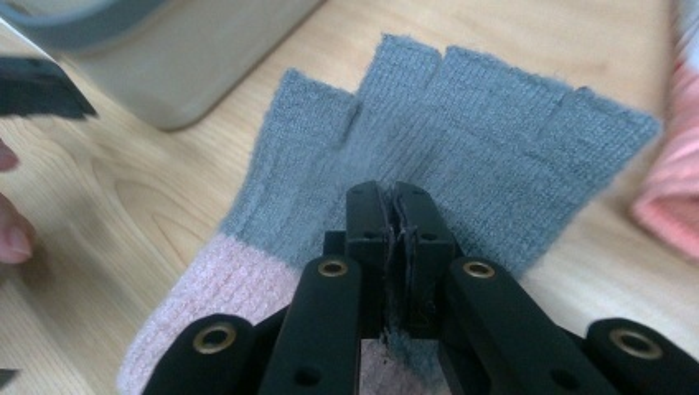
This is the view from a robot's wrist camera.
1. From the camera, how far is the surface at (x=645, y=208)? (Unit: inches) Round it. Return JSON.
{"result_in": 6}
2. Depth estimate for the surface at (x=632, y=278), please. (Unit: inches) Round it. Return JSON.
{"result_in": 6}
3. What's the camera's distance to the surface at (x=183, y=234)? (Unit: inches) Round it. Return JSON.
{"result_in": 8}
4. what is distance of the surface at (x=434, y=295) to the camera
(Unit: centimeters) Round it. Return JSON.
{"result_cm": 8}
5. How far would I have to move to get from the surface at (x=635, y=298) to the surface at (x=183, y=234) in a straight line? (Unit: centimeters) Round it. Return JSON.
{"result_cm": 22}
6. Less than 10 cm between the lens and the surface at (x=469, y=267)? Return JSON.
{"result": true}
